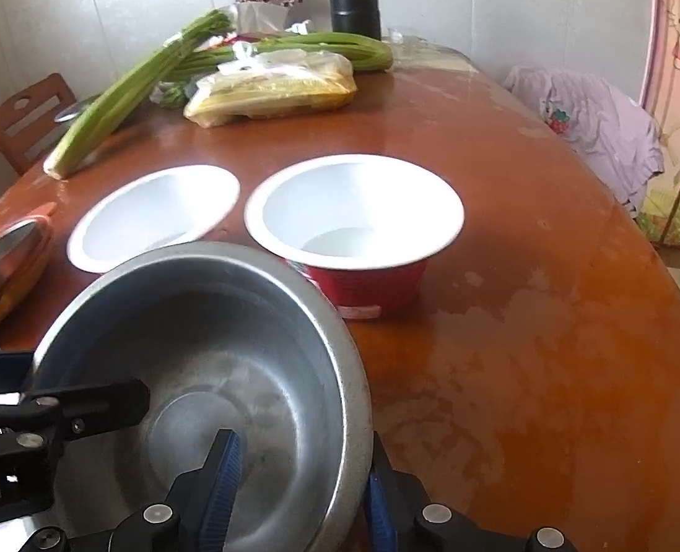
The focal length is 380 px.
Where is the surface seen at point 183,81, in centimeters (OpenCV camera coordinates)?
(-25.1, -34.3, 55.2)

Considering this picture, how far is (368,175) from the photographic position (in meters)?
0.228

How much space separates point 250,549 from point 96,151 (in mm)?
575

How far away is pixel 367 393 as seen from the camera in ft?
0.346

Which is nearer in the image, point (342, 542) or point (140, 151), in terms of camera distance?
point (342, 542)

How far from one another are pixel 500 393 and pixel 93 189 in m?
0.443

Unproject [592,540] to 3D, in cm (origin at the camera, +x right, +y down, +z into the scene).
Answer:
(11.5, 10.5, 10.8)

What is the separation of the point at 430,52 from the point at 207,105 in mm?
655

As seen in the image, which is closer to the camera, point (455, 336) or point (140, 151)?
point (455, 336)

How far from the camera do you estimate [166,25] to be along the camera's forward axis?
0.949 meters

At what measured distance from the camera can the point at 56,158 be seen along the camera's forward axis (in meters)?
0.394

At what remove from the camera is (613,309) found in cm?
20.4

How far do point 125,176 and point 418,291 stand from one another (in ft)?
1.154

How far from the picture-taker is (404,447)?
0.490 feet

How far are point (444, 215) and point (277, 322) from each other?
0.338 feet

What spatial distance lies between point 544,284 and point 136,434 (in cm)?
24.2

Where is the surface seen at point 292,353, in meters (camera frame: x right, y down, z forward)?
(-0.018, 0.029, 0.139)

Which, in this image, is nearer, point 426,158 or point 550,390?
point 550,390

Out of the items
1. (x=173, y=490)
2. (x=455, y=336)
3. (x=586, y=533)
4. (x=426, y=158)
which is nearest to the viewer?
(x=173, y=490)

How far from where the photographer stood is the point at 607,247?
252 millimetres

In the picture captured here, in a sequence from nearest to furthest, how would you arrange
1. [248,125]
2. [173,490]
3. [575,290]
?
[173,490] → [575,290] → [248,125]

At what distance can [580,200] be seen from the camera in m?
0.302

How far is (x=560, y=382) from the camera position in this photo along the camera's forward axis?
0.554 feet
